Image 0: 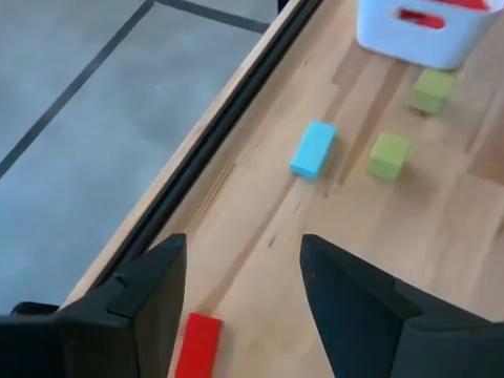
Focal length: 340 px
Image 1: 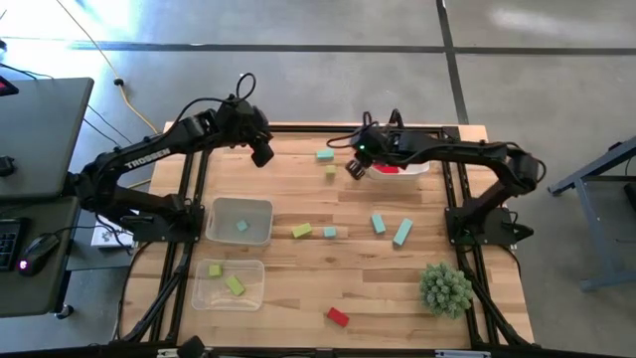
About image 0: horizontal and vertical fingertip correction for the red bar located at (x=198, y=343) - Left by 3 cm / down by 17 cm
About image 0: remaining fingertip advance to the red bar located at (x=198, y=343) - 13 cm
